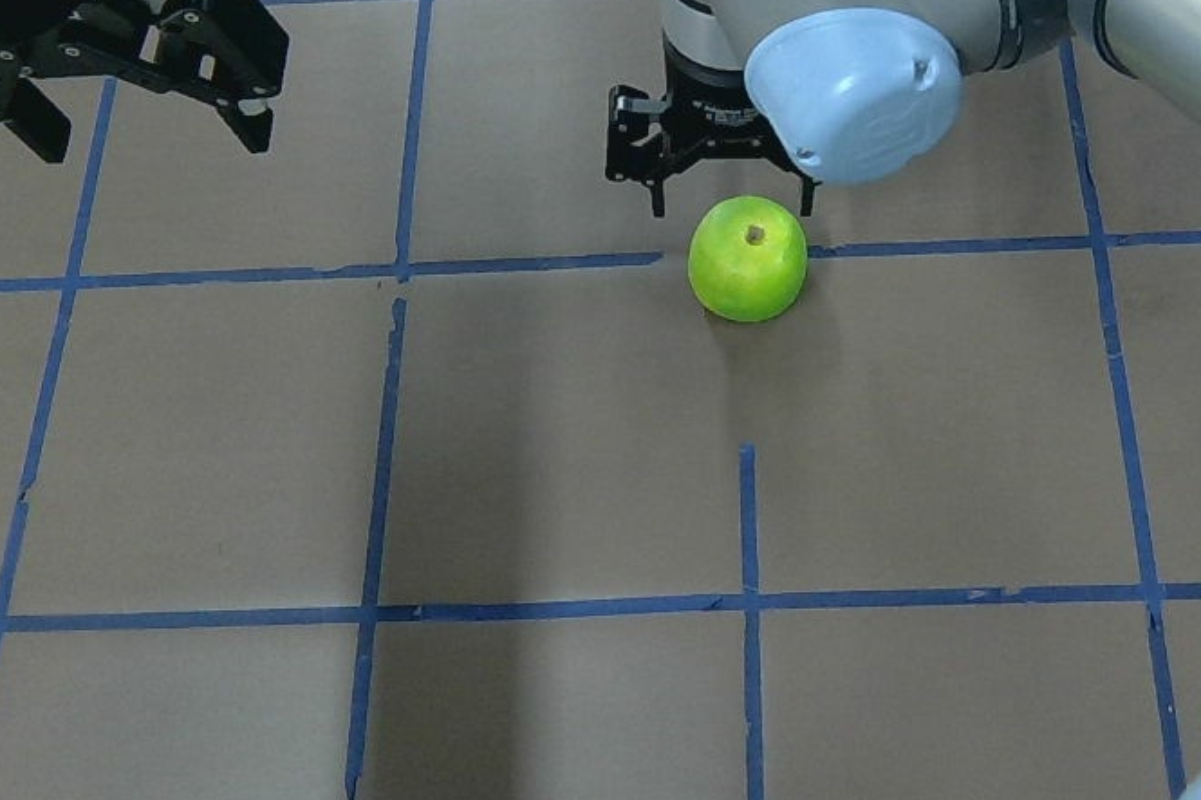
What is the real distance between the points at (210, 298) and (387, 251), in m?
0.128
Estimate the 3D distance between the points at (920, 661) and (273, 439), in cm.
44.6
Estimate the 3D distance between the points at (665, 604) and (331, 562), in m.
0.218
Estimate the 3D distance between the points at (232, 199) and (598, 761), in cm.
48.3
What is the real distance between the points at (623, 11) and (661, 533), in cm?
40.9
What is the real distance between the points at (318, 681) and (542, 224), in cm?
33.5
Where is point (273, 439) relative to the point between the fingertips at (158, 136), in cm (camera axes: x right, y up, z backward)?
-5.4, -17.1, -29.7
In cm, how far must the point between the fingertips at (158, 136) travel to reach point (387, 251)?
35.6
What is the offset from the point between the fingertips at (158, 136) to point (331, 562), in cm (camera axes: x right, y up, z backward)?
-0.4, -24.5, -26.2
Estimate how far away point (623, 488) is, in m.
0.823
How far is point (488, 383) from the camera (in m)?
0.858
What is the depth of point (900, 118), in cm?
49.1
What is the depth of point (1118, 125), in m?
0.909
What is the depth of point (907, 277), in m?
0.870
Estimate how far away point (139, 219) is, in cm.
92.5
